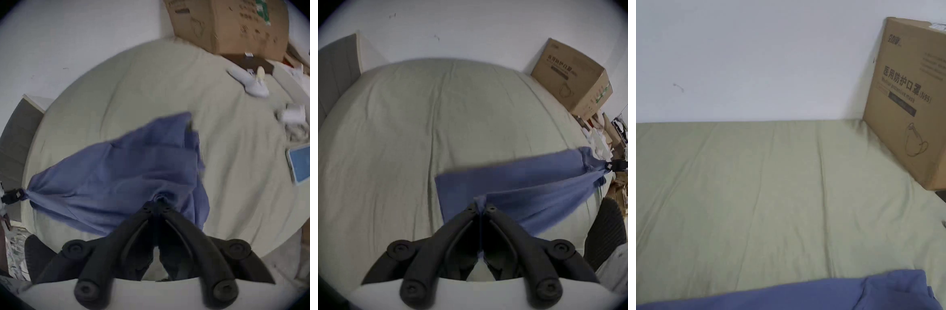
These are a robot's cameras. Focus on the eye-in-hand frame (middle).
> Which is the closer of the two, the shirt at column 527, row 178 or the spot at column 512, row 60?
The shirt at column 527, row 178
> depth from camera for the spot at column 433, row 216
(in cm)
15.7 centimetres
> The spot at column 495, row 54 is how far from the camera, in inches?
27.6 inches
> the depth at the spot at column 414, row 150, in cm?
20.4 centimetres
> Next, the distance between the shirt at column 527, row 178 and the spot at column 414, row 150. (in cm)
24.3 centimetres
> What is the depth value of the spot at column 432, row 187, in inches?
7.1 inches
